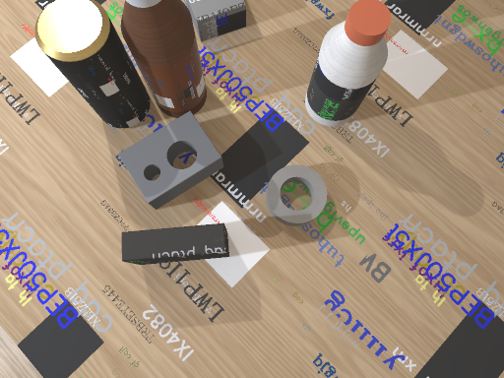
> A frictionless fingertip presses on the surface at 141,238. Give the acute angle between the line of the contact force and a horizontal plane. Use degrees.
90°
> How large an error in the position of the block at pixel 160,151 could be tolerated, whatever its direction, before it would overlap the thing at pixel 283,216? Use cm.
5 cm
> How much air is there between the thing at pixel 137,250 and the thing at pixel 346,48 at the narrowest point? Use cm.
14 cm
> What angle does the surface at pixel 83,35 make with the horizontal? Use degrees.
0°
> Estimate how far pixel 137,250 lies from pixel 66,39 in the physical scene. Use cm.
16 cm
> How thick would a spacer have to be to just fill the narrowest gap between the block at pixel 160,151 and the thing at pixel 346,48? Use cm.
10 cm
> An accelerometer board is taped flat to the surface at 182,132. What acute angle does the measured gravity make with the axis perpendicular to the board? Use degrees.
0°
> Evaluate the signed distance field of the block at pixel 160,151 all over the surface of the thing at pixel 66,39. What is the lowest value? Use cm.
3 cm
